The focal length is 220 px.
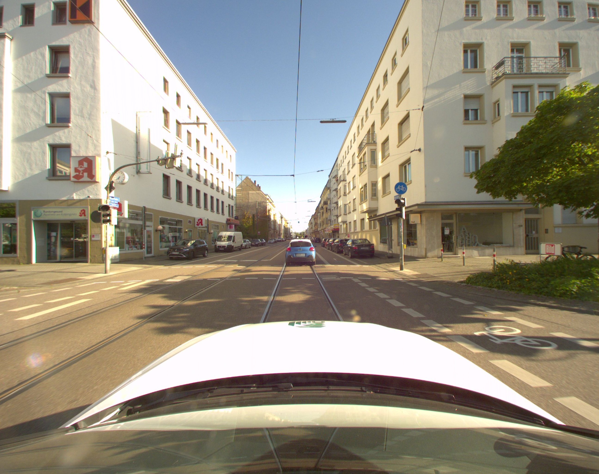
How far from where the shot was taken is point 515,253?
13.9 metres

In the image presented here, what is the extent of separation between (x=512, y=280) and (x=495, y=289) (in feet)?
1.63

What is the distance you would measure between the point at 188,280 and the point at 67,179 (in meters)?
12.5

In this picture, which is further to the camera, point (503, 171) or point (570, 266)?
point (503, 171)

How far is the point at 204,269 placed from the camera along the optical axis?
11.6 meters

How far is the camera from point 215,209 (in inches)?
1262

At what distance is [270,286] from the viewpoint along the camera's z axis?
7246 mm

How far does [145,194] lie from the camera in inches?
698

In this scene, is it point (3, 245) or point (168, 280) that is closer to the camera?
point (168, 280)

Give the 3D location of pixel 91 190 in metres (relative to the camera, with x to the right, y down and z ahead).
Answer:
(-13.04, -2.75, 13.79)

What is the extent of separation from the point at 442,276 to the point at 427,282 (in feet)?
3.88

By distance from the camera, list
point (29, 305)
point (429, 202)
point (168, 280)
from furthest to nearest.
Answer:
point (429, 202) → point (168, 280) → point (29, 305)

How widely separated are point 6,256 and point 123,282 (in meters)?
12.4

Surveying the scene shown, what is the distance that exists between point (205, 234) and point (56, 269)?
1763 cm

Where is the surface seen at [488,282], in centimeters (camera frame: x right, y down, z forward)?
(553, 139, 672)

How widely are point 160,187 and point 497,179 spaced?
22.7 meters

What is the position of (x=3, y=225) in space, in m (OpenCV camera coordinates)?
(-18.38, -0.62, 13.71)

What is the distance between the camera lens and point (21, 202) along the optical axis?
1373 cm

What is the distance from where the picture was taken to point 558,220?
13962 millimetres

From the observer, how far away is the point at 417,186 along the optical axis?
48.5ft

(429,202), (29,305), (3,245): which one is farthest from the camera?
(3,245)

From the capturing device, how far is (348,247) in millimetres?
17722

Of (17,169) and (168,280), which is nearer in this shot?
(168,280)
